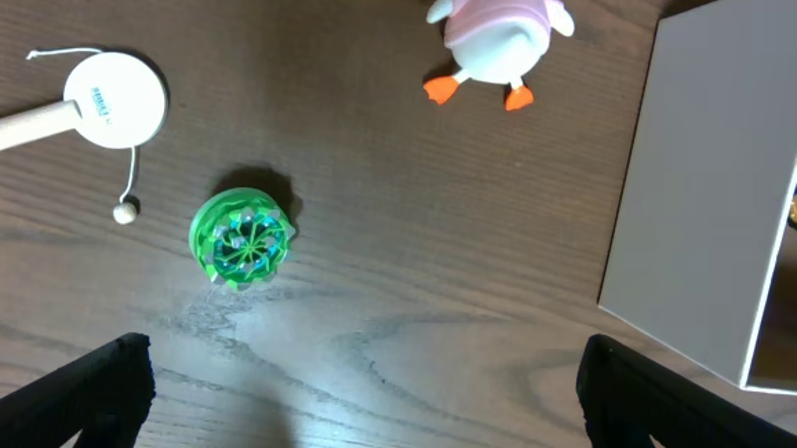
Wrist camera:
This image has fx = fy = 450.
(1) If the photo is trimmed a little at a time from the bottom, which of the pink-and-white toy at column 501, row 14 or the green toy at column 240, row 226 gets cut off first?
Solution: The green toy.
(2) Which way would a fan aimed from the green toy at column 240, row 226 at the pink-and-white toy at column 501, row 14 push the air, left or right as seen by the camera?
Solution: Right.
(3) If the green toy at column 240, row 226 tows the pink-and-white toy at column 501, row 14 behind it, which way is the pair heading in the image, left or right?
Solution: Left.
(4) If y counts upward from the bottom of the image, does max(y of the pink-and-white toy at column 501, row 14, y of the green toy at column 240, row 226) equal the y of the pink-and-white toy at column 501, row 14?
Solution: Yes.
